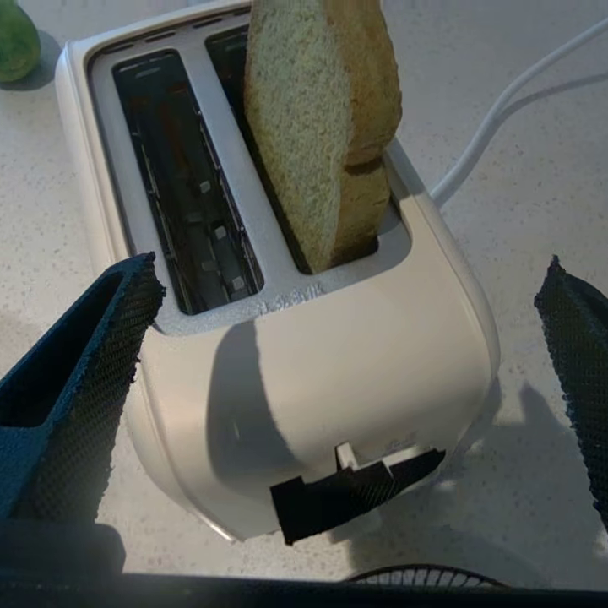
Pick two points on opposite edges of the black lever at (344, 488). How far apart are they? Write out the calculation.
Real size: about 5.6 cm
Endpoints: (277, 519), (433, 449)
Apparent size = sqrt((433 - 277)^2 + (519 - 449)^2) = 171 px
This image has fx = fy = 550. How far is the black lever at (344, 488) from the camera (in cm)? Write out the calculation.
Distance from the camera = focal length * real size / apparent size = 550 * 5.6 / 171 = 18.0 cm
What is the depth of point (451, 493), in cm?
30.7
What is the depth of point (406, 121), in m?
0.42
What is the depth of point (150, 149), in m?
0.22
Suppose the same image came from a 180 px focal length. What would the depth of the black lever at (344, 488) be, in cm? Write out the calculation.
Distance from the camera = focal length * real size / apparent size = 180 * 5.6 / 171 = 5.9 cm
